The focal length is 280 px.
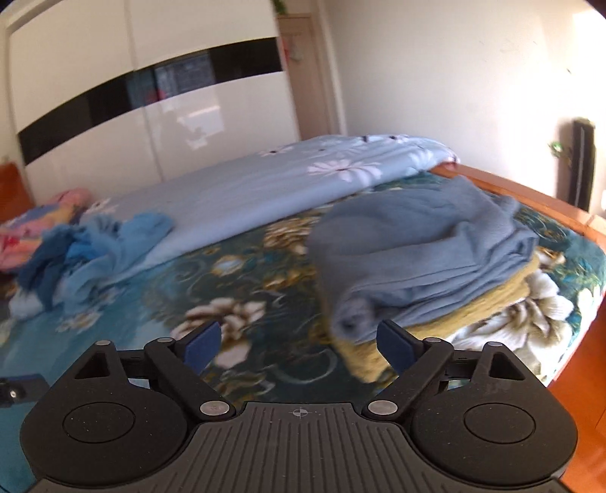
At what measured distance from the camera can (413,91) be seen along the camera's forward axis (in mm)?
2030

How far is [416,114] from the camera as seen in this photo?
2.13 meters

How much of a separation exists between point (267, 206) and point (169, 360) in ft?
2.10

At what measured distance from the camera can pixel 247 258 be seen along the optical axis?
0.58m

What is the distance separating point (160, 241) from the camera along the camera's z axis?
0.63 metres

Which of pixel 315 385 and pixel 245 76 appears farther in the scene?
pixel 245 76

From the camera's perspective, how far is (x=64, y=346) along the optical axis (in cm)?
41.3

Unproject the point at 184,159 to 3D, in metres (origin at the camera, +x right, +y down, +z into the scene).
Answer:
(-0.792, -0.685, 1.758)

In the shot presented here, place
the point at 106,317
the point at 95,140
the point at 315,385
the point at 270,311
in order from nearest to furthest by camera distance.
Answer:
the point at 315,385, the point at 270,311, the point at 106,317, the point at 95,140

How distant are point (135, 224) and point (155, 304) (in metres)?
0.22

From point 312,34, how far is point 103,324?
3770 mm

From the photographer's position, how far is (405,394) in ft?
0.20

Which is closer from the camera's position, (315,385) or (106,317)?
(315,385)

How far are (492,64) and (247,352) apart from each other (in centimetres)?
206.1

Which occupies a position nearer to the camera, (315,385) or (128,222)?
(315,385)

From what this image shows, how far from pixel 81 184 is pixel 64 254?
4.538ft

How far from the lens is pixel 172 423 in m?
0.05

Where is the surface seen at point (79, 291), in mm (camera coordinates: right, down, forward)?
(-485, 70, 484)

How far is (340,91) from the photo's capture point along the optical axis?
313.3 centimetres

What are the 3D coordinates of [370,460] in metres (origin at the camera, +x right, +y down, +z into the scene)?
(0.013, 0.037, 0.042)

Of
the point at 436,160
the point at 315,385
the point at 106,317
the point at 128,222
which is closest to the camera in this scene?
the point at 315,385

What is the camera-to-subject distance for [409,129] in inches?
90.87

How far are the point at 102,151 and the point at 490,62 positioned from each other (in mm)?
2645
